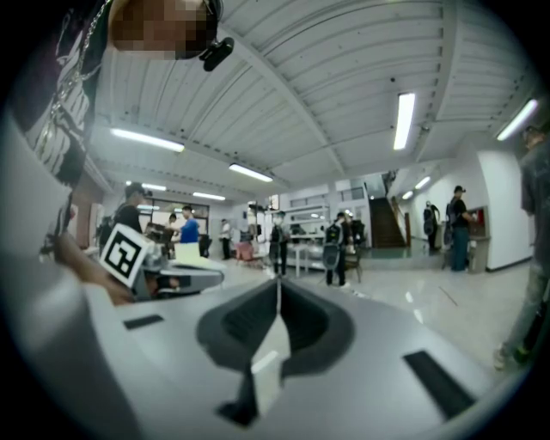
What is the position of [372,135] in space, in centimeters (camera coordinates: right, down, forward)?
(166.1, -142.0, 175.5)

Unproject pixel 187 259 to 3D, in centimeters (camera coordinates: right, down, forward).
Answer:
(-118.9, 57.1, 143.5)

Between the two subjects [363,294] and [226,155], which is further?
[226,155]

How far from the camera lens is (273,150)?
8.639 feet

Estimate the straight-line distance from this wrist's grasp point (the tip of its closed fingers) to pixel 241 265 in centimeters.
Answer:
464.0

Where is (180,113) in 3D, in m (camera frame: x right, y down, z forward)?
(-1.475, -1.539, 1.333)

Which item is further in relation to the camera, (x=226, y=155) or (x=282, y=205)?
(x=282, y=205)

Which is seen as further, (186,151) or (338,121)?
(186,151)

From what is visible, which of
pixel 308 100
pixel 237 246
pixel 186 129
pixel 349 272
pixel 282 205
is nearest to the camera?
pixel 308 100

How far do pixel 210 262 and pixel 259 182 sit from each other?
3473 millimetres

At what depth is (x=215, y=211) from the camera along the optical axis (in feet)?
17.52

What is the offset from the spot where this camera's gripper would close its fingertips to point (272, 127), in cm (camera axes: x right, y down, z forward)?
(-9.0, -155.6, 183.9)

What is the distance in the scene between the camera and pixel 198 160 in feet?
8.85

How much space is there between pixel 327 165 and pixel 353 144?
1.03m

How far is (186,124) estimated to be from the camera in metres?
1.58

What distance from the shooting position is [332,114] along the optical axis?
1.61m

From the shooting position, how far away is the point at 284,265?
9.766ft

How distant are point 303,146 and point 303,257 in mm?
3192

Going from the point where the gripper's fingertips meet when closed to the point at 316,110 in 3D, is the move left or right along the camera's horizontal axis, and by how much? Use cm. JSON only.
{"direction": "right", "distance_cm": 57.5}

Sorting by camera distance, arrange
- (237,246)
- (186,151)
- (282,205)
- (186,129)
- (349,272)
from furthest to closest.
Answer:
(282,205) → (237,246) → (349,272) → (186,151) → (186,129)

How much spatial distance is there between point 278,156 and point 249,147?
0.74 metres

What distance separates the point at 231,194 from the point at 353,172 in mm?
4298

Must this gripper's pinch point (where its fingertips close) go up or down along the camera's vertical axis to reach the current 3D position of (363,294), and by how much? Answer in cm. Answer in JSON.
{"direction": "down", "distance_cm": 129.2}

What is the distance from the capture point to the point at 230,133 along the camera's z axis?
2.01 meters

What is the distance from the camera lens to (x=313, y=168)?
138.26 inches

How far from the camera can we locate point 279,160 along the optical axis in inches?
119.31

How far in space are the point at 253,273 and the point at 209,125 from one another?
11.615ft
